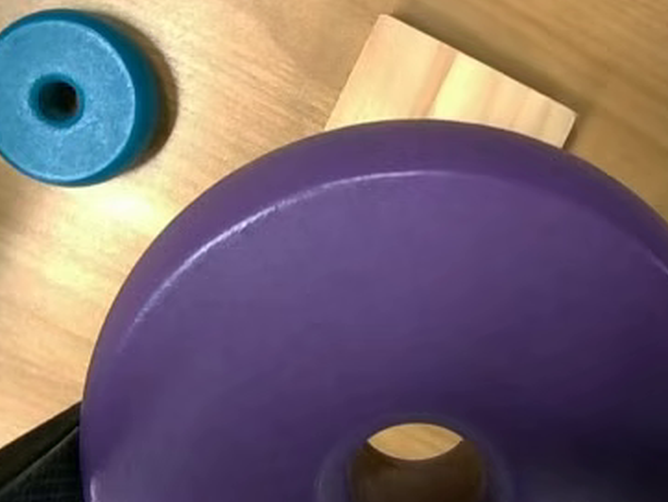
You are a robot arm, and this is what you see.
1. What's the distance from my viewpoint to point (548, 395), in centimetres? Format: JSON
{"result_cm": 7.1}
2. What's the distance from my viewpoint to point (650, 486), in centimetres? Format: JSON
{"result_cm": 7.4}
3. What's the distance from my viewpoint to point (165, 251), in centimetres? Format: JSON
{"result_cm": 7.4}
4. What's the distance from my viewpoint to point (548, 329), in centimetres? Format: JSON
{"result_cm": 6.9}
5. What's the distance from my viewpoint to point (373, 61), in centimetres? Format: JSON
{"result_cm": 26.0}
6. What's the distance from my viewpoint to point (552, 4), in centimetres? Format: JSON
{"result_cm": 26.4}
